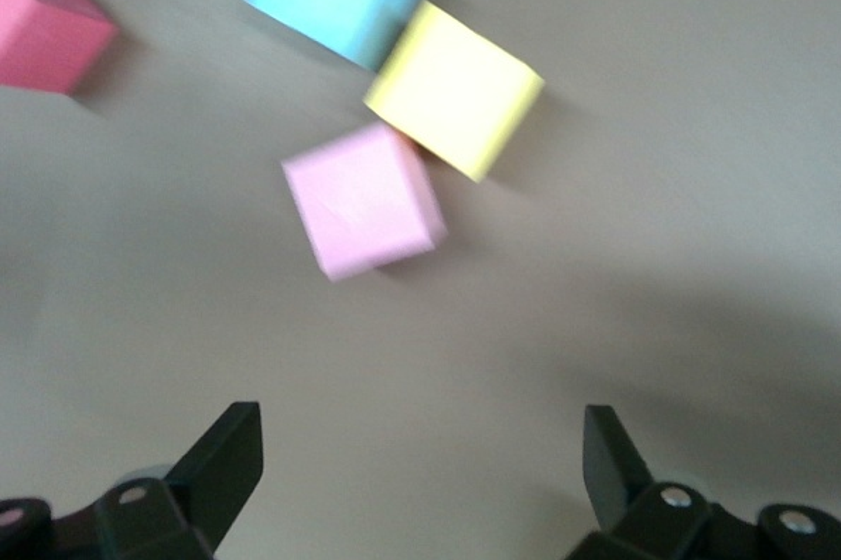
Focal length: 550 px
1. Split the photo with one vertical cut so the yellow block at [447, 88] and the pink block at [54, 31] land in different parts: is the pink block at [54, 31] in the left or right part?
left
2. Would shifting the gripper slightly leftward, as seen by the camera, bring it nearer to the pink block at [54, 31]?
yes
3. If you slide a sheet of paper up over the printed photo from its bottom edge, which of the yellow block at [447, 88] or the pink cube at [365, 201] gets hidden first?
the pink cube
